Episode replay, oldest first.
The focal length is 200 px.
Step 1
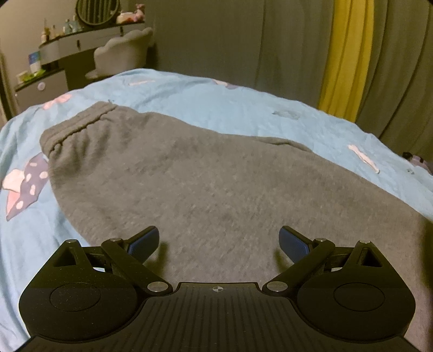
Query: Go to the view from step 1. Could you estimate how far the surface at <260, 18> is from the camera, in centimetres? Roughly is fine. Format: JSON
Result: {"value_cm": 85}
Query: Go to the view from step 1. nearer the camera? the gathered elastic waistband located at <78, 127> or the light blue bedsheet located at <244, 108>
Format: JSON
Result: {"value": "gathered elastic waistband"}
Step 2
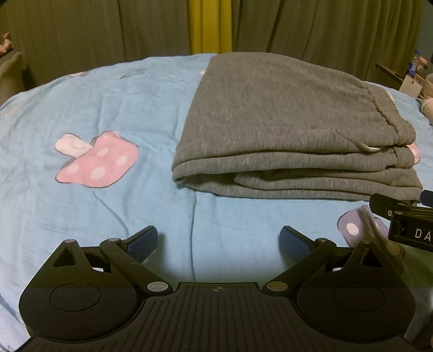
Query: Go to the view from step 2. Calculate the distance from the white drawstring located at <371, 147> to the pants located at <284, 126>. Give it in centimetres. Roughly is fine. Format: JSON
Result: {"value_cm": 11}
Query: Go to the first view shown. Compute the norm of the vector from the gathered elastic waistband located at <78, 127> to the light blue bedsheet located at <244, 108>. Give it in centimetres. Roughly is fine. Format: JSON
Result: {"value_cm": 33}
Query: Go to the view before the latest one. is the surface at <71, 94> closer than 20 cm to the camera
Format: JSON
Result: {"value": false}
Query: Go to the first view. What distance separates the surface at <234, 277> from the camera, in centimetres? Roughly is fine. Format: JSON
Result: {"value_cm": 15}
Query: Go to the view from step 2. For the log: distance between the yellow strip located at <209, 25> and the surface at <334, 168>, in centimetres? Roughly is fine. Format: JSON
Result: {"value_cm": 106}
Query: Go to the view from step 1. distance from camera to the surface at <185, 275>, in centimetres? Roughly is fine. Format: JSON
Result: {"value_cm": 14}
